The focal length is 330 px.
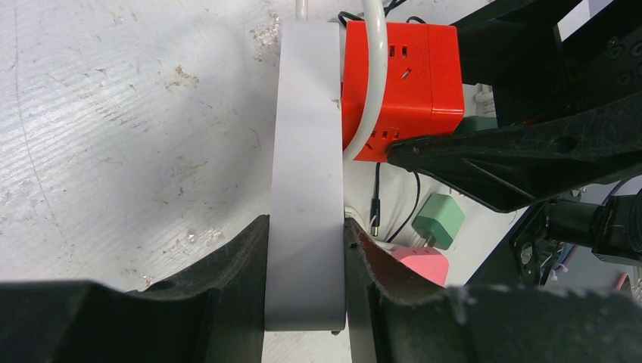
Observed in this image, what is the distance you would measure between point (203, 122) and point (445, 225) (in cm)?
24.6

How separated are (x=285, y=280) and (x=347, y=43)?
4.77 inches

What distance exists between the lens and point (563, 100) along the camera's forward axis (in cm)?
17.2

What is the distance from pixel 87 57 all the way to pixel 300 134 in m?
0.138

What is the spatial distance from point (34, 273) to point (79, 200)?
47 millimetres

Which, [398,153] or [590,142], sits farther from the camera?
[398,153]

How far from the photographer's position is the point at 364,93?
159 millimetres

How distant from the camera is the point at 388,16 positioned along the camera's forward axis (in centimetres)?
29.4

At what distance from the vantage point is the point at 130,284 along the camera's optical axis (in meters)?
0.210

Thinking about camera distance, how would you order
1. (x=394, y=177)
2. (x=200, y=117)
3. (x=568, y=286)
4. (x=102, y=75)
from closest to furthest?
(x=102, y=75) < (x=200, y=117) < (x=394, y=177) < (x=568, y=286)

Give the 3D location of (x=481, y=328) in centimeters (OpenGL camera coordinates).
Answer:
(1.5, -1.4, -3.1)

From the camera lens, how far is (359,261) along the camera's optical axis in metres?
0.093

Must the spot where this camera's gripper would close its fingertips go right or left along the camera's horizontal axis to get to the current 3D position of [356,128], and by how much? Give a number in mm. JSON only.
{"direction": "right", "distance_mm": 24}

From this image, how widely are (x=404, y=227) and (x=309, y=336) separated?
141mm

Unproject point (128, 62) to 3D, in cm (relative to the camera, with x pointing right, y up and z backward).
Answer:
(-11.5, 7.4, -19.5)

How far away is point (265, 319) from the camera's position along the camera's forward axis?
0.119 metres

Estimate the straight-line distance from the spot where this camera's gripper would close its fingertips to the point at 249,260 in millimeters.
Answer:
54

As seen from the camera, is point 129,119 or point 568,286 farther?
point 568,286

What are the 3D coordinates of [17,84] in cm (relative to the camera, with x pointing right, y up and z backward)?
(-15.9, 5.3, -17.0)

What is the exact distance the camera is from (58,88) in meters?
0.179

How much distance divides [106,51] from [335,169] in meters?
0.156

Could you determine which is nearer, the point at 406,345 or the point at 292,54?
the point at 406,345

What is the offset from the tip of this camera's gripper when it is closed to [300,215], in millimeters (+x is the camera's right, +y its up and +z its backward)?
(-3, 5, 16)

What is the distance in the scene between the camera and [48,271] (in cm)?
18.6

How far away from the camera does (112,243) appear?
0.661 feet

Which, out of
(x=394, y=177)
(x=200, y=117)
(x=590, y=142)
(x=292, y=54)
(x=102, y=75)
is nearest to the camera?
(x=590, y=142)

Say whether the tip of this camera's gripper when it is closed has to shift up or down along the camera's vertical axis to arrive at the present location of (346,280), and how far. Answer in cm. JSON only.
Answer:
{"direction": "down", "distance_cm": 1.9}
